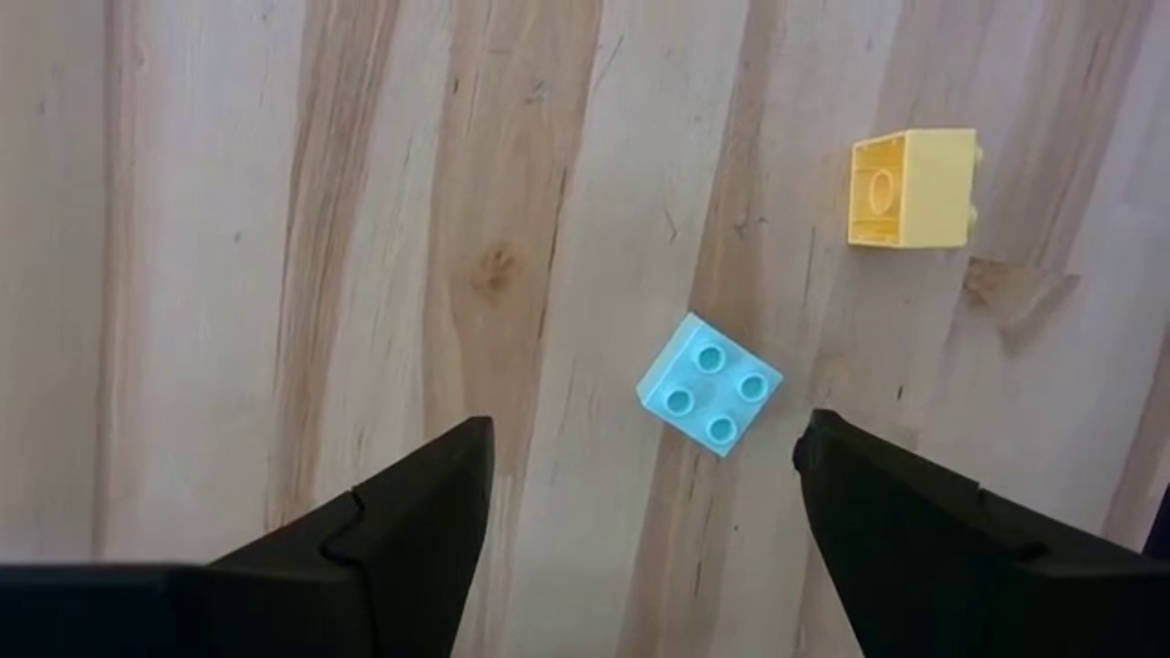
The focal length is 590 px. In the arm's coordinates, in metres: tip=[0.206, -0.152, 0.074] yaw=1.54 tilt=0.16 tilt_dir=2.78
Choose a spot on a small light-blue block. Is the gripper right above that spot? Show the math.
Small light-blue block: at (712, 386)
Going straight down, the gripper lands at: (608, 339)
Error right in the image ~ 0.030 m
Error up in the image ~ -0.010 m
Image right, in the arm's axes = (cos(yaw), sin(yaw)) = (cos(1.54), sin(1.54)) = (0.031, 1.000)
Image up, in the arm's axes = (-sin(yaw), cos(yaw)) = (-1.000, 0.031)
Move = error right * image right + error up * image up = 0.030 * (0.031, 1.000) + (-0.010) * (-1.000, 0.031) = (0.011, 0.030) m
Goal = tip + move = (0.206, -0.152) + (0.011, 0.030) = (0.217, -0.122) m
Distance to move = sqrt(0.011**2 + 0.030**2) = 0.032 m
Lined up (within 0.02 m)? 0.032 >= 0.02, so no
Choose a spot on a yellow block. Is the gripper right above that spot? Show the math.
Yellow block: at (913, 189)
Going straight down, the gripper lands at: (608, 339)
Error right in the image ~ 0.080 m
Error up in the image ~ 0.047 m
Image right, in the arm's axes = (cos(yaw), sin(yaw)) = (cos(1.54), sin(1.54)) = (0.031, 1.000)
Image up, in the arm's axes = (-sin(yaw), cos(yaw)) = (-1.000, 0.031)
Move = error right * image right + error up * image up = 0.080 * (0.031, 1.000) + 0.047 * (-1.000, 0.031) = (-0.045, 0.081) m
Goal = tip + move = (0.206, -0.152) + (-0.045, 0.081) = (0.161, -0.071) m
Distance to move = sqrt((-0.045)**2 + 0.081**2) = 0.093 m
Lined up (within 0.02 m)? 0.093 >= 0.02, so no
